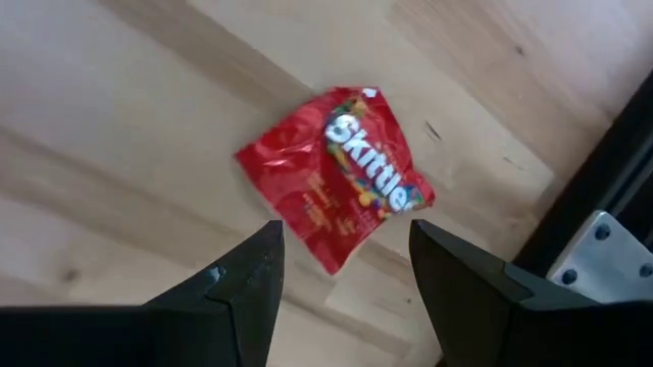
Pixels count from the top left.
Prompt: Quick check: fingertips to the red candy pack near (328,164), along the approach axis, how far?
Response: 0.042 m

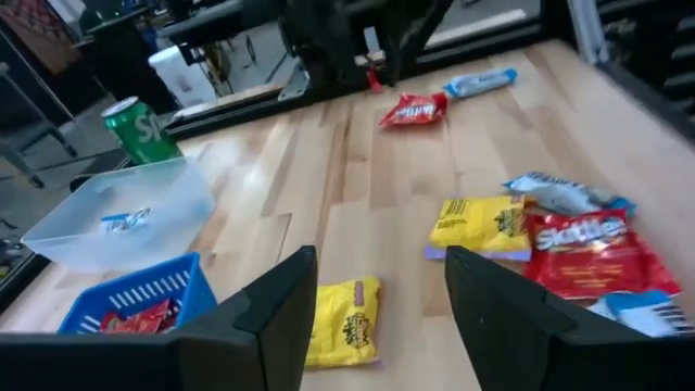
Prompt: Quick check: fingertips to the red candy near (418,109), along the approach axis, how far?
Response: 0.364 m

